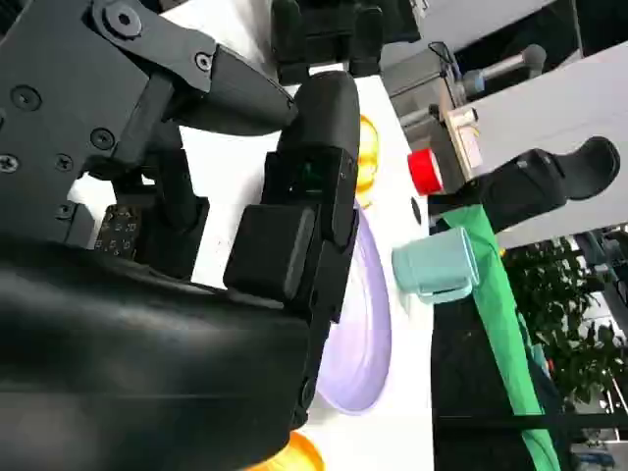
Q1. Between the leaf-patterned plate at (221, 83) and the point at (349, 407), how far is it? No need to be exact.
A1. Not in view

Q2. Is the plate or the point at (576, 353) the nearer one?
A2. The plate

